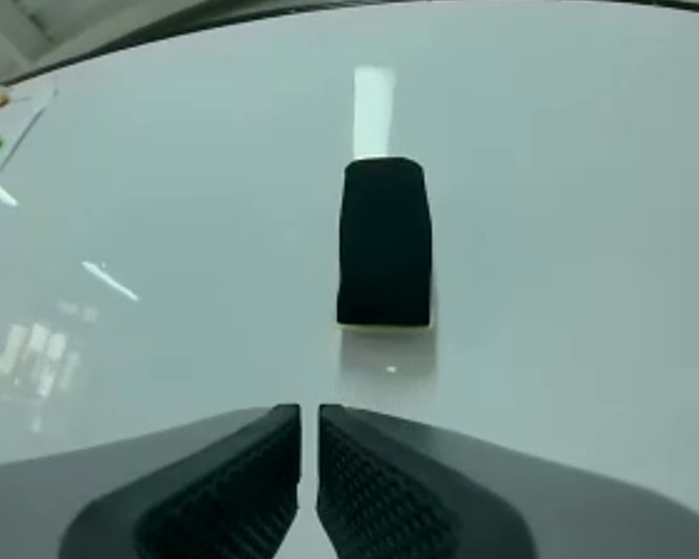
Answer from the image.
Of the spot at column 640, row 378 and the spot at column 645, row 31, the one sitting further away is the spot at column 645, row 31.
The 3D distance between the spot at column 640, row 378 and the spot at column 28, row 303 comes to 18 in.
The depth of the spot at column 355, row 56 is 13 in.
